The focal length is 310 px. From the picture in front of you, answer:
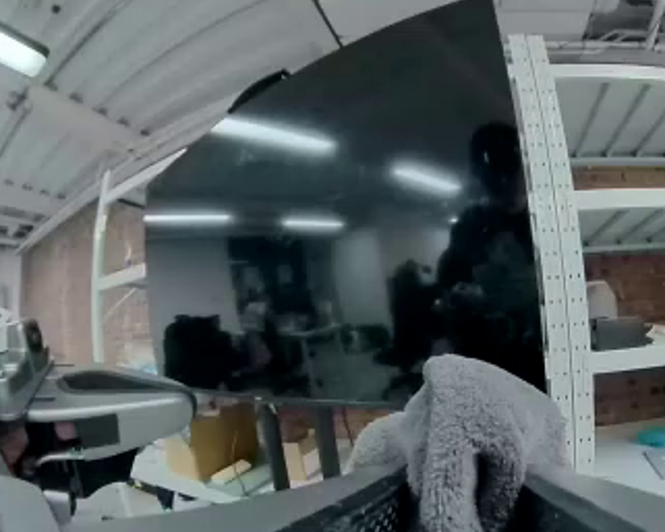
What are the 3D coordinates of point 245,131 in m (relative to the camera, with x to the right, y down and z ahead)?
(-0.243, -0.351, 0.862)

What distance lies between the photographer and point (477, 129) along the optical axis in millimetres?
459

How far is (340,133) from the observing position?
645mm

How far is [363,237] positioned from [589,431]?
751mm

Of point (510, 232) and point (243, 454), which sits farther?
point (243, 454)

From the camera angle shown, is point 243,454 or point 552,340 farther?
point 243,454

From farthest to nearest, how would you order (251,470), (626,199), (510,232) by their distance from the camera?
(251,470)
(626,199)
(510,232)

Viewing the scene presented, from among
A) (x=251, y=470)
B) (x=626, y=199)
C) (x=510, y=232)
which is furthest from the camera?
(x=251, y=470)

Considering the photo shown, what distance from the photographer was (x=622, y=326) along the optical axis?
1.863 ft

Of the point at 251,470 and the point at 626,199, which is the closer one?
the point at 626,199

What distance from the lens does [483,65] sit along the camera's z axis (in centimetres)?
45.7

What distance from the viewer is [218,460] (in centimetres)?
126.0

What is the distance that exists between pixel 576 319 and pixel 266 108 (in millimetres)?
962

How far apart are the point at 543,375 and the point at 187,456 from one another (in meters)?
1.381

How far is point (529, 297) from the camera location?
15.38 inches

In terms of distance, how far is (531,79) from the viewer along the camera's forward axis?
0.784 meters

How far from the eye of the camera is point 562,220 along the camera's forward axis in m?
0.671

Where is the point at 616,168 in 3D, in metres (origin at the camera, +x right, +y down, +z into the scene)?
(1.384, -0.573, 1.145)

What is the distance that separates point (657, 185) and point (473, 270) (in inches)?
62.18

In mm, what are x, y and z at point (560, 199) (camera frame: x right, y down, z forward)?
(587, -200, 684)

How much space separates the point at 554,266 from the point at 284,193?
680 millimetres

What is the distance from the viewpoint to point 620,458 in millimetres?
644

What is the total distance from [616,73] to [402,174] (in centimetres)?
87.0
